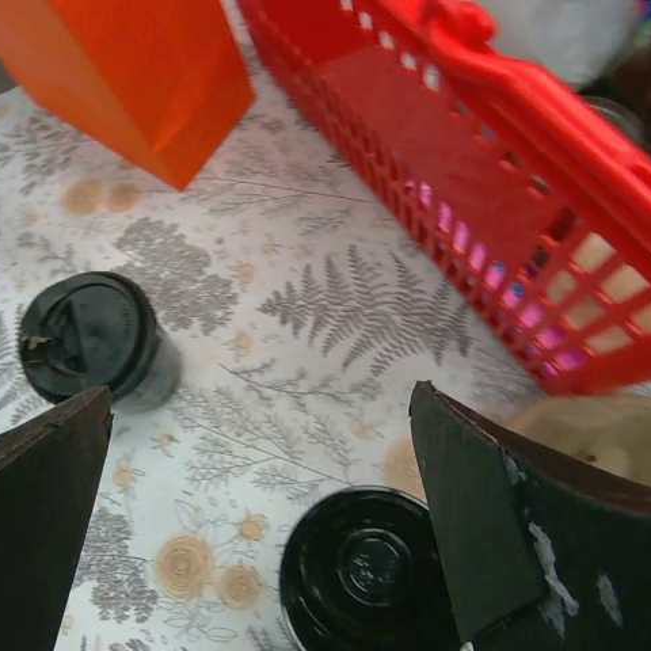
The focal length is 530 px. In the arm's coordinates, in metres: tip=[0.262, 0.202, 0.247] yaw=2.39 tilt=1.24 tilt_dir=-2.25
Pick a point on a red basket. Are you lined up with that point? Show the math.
Red basket: at (560, 231)
Where the gripper would land if it went straight down: (333, 477)
Offset right in the picture ≈ 0.107 m
Offset up in the picture ≈ 0.075 m
Picture right, in the arm's axes = (cos(yaw), sin(yaw)) = (cos(2.39), sin(2.39)) = (-0.731, 0.683)
Picture up, in the arm's axes = (-sin(yaw), cos(yaw)) = (-0.683, -0.731)
Move = offset right × picture right + offset up × picture up = 0.107 × (-0.731, 0.683) + 0.075 × (-0.683, -0.731) = (-0.129, 0.018) m
Target = tip + move = (0.262, 0.202) + (-0.129, 0.018) = (0.133, 0.220) m
Length of the move = √((-0.129)² + 0.018²) = 0.130 m
Lined up (within 0.02 m)? 0.130 ≥ 0.02, so no
